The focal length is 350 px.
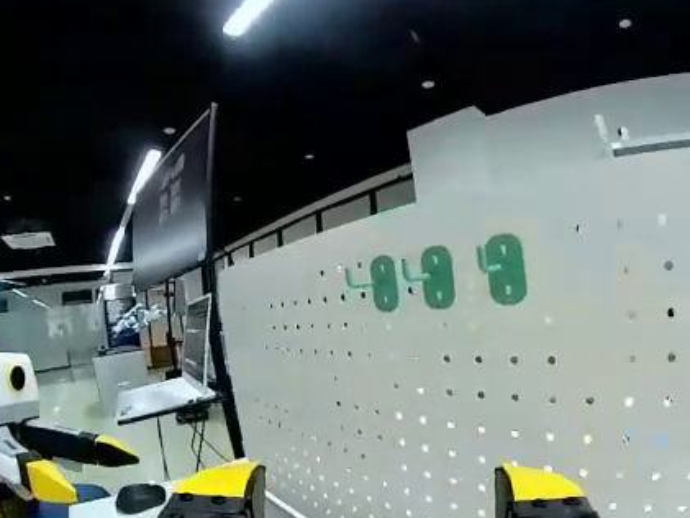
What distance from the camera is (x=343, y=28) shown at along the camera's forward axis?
75.65 inches

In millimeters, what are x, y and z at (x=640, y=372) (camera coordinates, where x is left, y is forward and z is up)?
(-165, 135, -58)

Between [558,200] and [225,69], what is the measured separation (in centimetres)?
262.8

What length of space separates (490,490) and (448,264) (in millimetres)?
174

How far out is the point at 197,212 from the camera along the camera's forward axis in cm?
69.1

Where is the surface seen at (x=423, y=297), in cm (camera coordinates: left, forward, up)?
(-5.8, 24.9, -2.8)

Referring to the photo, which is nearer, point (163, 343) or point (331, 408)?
point (331, 408)

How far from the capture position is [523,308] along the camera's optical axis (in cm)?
19.3

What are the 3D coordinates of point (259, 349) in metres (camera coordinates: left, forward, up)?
(0.113, 0.435, -0.117)

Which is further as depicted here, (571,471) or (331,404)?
(331,404)

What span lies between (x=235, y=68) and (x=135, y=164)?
1589mm

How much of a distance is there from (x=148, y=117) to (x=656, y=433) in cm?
320.2

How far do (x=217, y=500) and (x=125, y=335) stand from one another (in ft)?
16.712

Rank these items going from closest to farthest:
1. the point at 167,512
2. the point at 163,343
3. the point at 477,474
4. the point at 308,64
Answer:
the point at 167,512, the point at 477,474, the point at 308,64, the point at 163,343

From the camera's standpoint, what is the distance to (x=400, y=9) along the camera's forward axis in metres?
1.740

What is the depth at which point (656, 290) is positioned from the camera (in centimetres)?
13.2

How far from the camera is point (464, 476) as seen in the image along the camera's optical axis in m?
0.215

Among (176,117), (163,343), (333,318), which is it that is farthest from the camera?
(163,343)

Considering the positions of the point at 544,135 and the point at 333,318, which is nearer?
the point at 333,318

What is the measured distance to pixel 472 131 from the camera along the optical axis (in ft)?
8.677

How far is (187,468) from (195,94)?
8.949ft

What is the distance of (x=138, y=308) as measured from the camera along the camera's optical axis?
159.67 inches

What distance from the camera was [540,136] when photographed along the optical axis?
7.808ft
